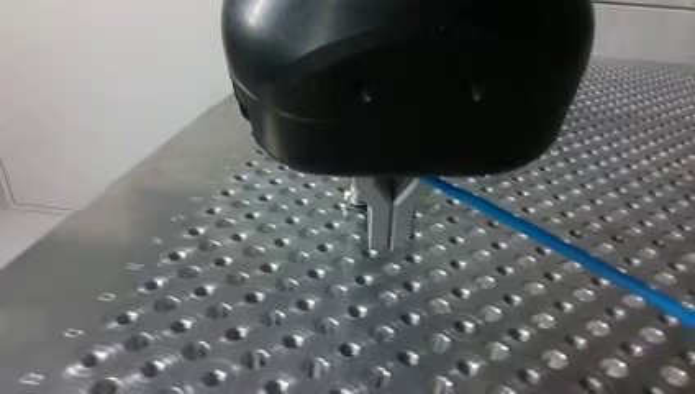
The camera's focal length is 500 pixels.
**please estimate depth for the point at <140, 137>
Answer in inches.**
~52 inches

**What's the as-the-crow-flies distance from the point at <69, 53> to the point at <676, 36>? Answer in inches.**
~54 inches

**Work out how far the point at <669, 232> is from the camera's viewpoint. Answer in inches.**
~10 inches

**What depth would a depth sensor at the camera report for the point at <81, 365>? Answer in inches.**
~6 inches

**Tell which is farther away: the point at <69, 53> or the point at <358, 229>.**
the point at <69, 53>

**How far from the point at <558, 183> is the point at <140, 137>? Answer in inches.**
~49 inches

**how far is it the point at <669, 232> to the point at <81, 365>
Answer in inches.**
~11 inches

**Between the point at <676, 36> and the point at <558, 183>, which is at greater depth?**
the point at <676, 36>

